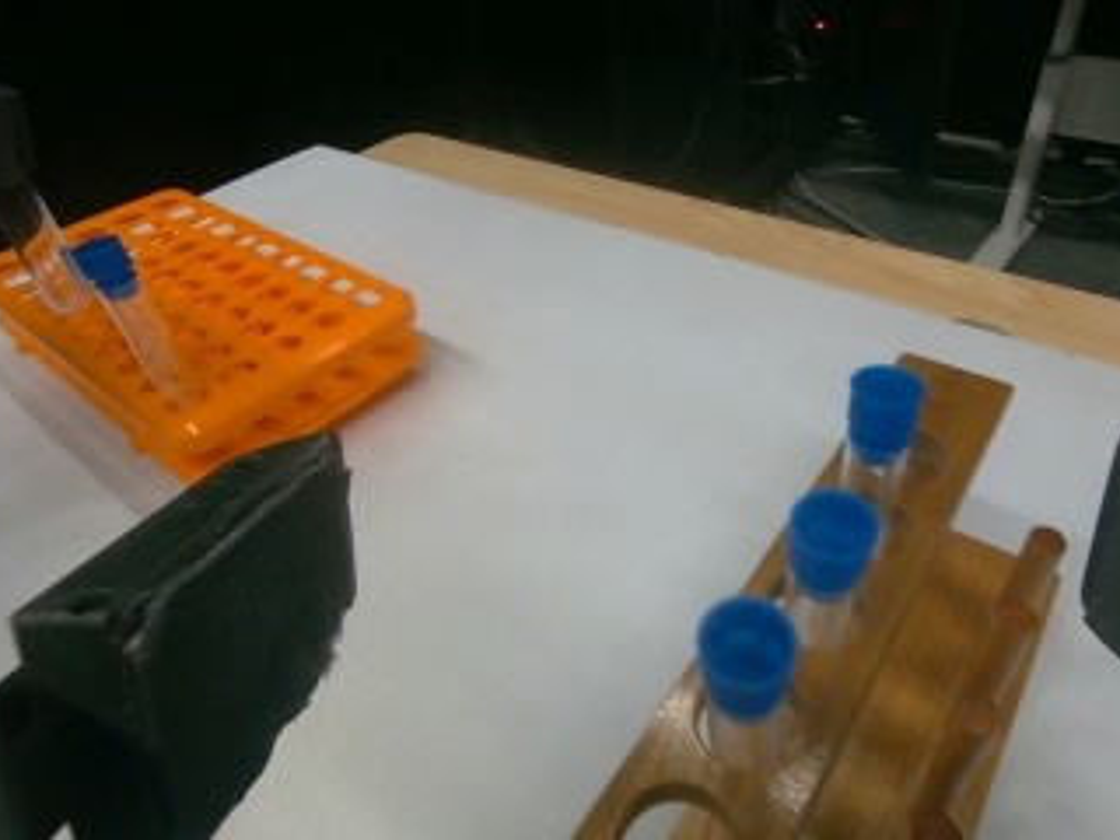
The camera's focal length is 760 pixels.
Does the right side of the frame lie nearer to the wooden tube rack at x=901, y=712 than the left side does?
Yes
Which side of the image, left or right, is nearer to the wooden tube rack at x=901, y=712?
Right
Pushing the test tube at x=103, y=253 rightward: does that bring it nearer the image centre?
Yes
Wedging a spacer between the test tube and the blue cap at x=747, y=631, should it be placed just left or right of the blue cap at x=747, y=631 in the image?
Left
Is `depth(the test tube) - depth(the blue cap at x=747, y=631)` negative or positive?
Positive
